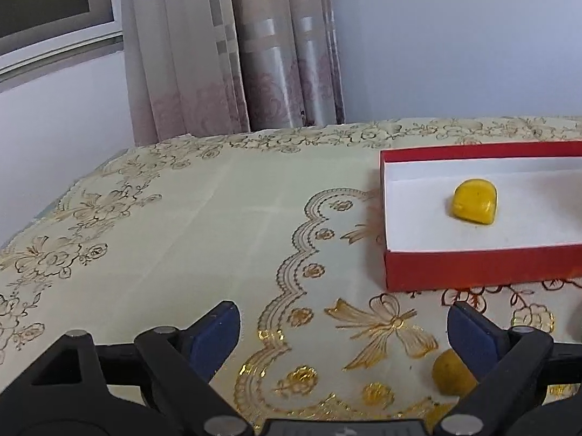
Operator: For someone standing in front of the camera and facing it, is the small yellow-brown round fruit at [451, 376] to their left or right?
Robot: Left
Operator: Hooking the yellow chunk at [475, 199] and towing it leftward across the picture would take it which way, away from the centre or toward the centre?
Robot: Toward the centre
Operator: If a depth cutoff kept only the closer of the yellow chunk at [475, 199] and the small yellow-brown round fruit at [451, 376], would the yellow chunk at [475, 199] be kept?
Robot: No
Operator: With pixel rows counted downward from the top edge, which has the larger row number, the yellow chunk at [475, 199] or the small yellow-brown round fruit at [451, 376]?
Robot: The small yellow-brown round fruit
